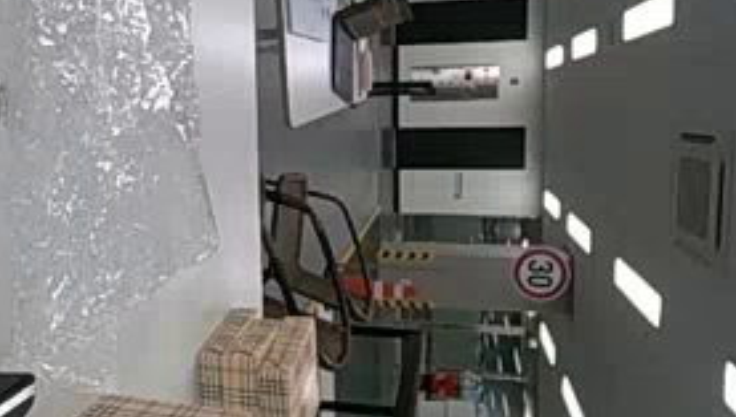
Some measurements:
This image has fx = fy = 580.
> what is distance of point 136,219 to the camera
Around 1.1 ft
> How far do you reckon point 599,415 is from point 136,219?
Around 23.6 ft
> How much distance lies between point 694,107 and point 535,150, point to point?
Around 17.2 ft
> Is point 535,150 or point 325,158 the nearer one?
Point 325,158
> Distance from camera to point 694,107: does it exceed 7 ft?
Yes
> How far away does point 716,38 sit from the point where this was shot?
Around 12.7 ft
